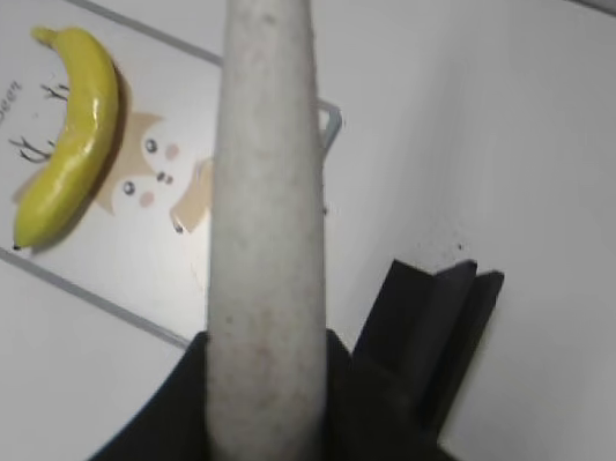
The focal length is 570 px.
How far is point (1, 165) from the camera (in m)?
0.463
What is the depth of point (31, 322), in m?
0.449
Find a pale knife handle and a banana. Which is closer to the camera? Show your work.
Pale knife handle: at (261, 175), depth ~ 8.0 cm
Banana: at (68, 140), depth ~ 42.4 cm
Comparison: 8.0 < 42.4
Closer: pale knife handle
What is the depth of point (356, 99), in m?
0.441
